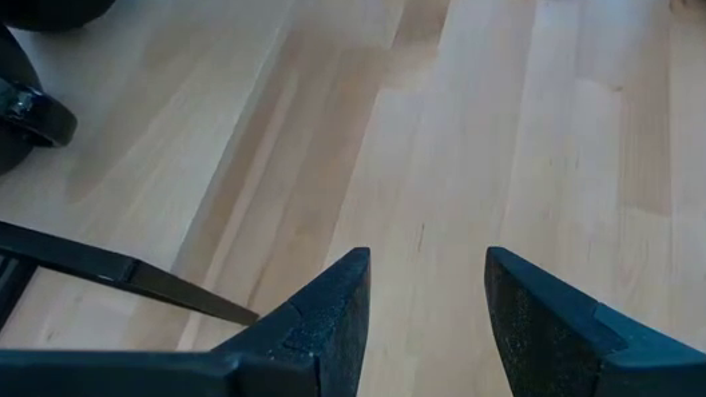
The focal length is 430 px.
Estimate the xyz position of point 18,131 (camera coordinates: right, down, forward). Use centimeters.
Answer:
(-16.9, -3.4, 23.1)

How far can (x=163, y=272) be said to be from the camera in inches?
8.49

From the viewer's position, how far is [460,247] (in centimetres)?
36.0

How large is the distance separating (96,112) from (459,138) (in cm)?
28.4

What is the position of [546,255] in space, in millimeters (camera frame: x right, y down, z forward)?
(161, 48, 350)

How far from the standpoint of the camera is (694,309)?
12.68 inches

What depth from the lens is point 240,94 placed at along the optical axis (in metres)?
0.26

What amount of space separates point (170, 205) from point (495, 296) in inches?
7.46

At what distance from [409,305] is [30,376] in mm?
325

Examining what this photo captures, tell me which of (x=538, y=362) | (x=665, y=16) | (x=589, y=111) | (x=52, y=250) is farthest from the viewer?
(x=665, y=16)

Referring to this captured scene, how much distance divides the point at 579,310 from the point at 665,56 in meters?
0.47

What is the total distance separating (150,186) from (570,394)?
229 mm

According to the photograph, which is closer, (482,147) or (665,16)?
(482,147)

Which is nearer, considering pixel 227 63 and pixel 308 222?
pixel 227 63

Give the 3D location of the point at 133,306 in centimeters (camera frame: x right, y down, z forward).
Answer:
(-17.8, 8.8, 36.7)

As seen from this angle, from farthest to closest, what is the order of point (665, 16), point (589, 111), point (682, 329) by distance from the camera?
point (665, 16), point (589, 111), point (682, 329)

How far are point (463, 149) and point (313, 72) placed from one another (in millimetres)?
171

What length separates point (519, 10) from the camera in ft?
1.48

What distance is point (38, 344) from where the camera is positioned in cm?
36.1

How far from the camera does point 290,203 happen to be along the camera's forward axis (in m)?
0.39

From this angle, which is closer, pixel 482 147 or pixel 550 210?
pixel 550 210

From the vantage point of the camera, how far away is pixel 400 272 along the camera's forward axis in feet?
1.17

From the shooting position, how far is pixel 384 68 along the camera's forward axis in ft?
1.43
